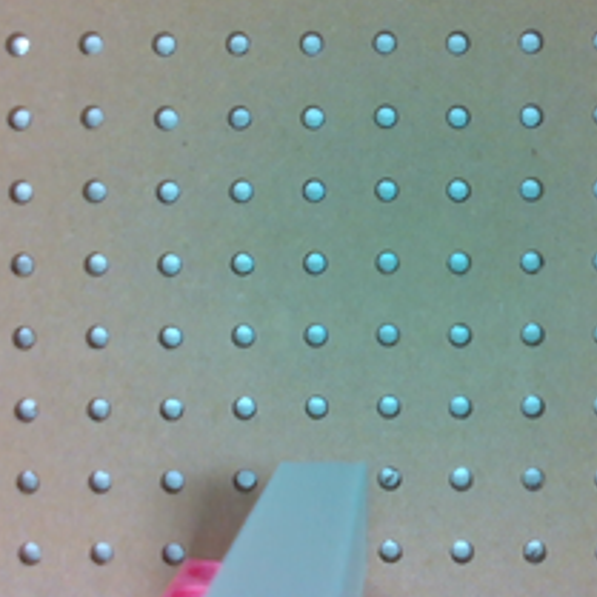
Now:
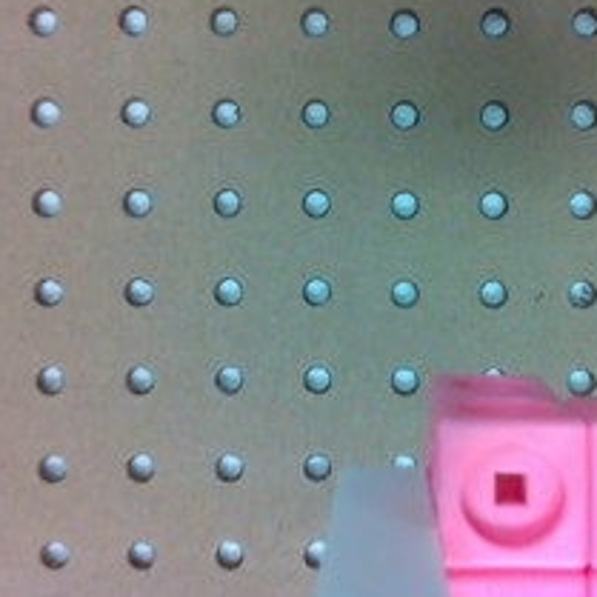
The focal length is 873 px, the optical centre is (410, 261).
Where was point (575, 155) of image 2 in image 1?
[310, 440]
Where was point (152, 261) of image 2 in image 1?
out of view
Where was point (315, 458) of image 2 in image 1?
out of view
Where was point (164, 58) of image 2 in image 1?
out of view
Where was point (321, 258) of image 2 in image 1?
[104, 525]
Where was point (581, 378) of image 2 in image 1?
out of view
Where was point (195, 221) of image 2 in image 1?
[2, 497]
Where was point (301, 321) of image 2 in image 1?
[89, 576]
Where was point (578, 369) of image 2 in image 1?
out of view
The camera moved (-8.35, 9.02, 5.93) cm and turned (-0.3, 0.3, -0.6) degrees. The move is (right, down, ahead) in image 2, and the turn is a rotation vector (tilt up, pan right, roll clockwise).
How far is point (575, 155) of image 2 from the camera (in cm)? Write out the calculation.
Match in image 1: (310, 440)
Lens distortion: small
With the camera's turn undone = (310, 440) rotated by (0.3, -0.3, 0.6) degrees = (304, 434)
Shift in y = 434 − 155 = 279 px
Pixels from centre = 434 − 261 = 173 px
Depth = (focal length × move down − pixels from centre × move ahead) / shift = (873 × 9.02 − 173 × 5.93) / 279 = (7874.46 − 1025.89) / 279 = 6848.57 / 279 = 24.5 cm
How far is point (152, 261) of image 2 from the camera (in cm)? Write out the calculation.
Match in image 1: out of view, so can't triangulate
Depth ≈ 24.9 cm
